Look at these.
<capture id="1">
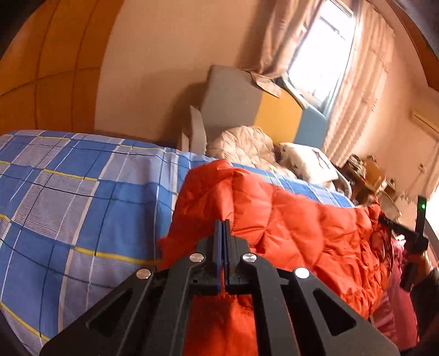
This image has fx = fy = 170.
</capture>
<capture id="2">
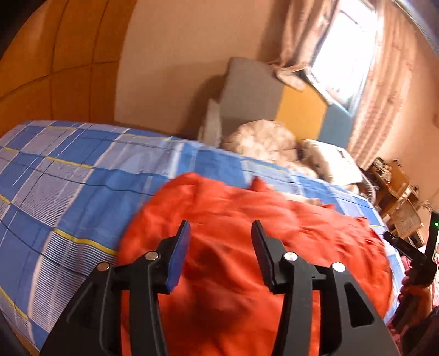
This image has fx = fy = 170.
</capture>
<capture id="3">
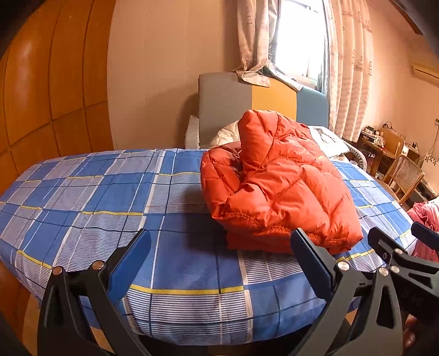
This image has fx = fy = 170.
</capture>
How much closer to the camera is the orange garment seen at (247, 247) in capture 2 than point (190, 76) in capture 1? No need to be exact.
96 centimetres

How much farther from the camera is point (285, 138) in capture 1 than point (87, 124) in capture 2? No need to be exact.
81 centimetres

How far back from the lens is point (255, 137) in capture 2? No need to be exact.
81 centimetres

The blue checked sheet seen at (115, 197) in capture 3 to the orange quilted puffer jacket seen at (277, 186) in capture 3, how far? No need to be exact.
34 centimetres

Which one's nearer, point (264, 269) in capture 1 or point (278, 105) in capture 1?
point (264, 269) in capture 1

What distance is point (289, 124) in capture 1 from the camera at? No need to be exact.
114 centimetres

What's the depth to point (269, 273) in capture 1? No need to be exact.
6 centimetres

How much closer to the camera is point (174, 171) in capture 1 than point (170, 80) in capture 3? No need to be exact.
84 centimetres

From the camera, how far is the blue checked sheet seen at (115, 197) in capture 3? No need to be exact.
34 centimetres

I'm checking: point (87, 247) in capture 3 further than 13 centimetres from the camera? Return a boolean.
true

